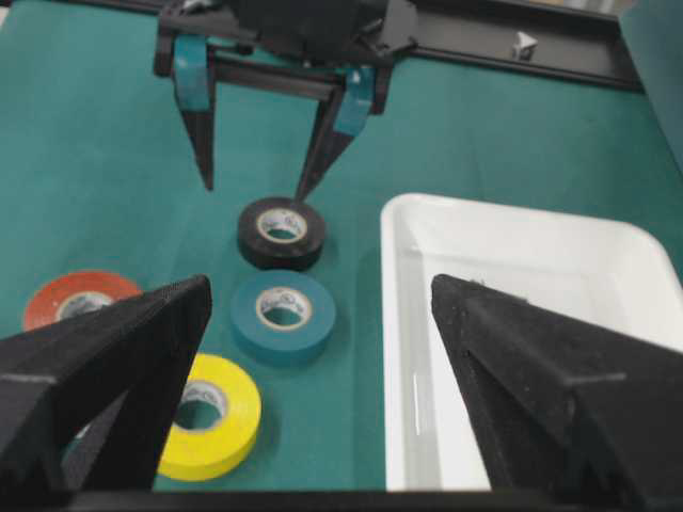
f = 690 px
**Question:** Quick check: the black tape at x=271, y=218 wider than 3 cm? Return a boolean.
**Answer:** True

**Question:** How wide is the teal roll at x=283, y=312 from the gripper's point of view? Use cm. Round it. Tell me briefly.
**Answer:** The teal roll at x=283, y=312 measures 7 cm across.

**Question:** What's the camera depth reading for the teal roll at x=283, y=312? Use cm. Round it. Answer in a sentence.
**Answer:** From the viewpoint of this photo, the teal roll at x=283, y=312 is 48 cm away.

**Question:** Of the yellow tape at x=195, y=456 and the black tape at x=271, y=218, which is a longer way from the camera? Answer in a sentence.
**Answer:** Of the pair the yellow tape at x=195, y=456 and the black tape at x=271, y=218, the one farther out is the black tape.

